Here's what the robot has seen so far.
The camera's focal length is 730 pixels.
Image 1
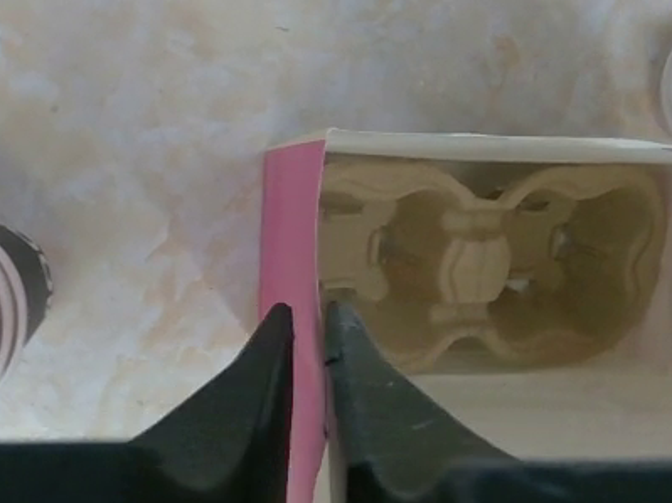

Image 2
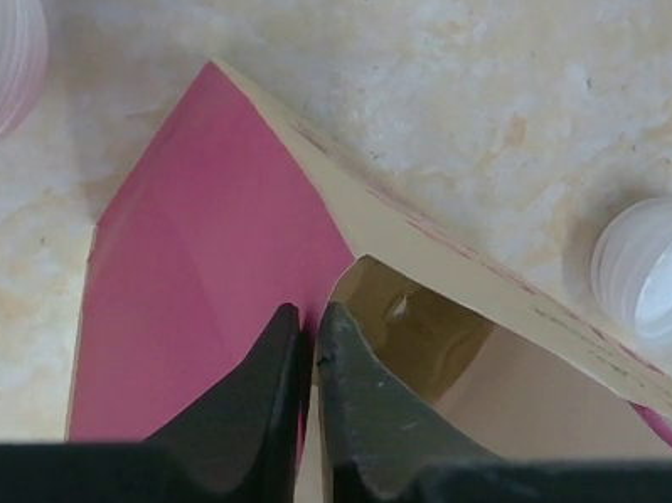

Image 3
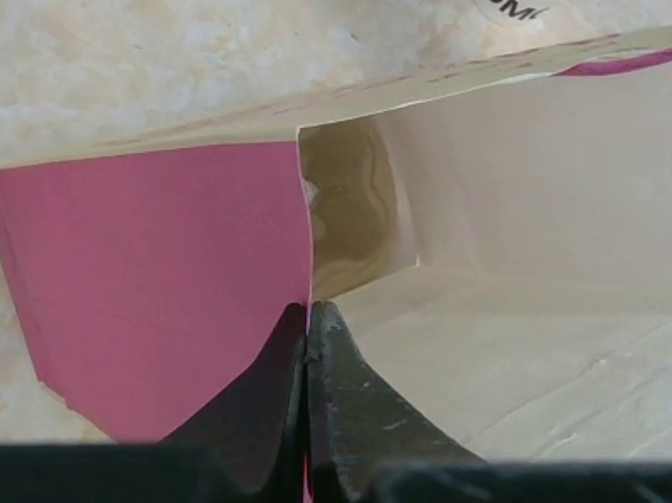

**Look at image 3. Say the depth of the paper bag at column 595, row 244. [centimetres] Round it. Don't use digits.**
Thirty-three centimetres

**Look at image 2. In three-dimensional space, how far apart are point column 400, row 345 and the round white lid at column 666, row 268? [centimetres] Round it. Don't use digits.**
Nineteen centimetres

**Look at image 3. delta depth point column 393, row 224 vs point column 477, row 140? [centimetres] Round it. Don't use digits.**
Six centimetres

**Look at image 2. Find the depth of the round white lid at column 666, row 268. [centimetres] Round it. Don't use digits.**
Forty-six centimetres

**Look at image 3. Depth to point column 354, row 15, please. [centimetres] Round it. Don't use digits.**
Fifty-three centimetres

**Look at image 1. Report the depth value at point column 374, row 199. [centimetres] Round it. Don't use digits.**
Thirty-six centimetres

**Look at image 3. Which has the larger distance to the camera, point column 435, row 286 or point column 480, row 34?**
Point column 480, row 34

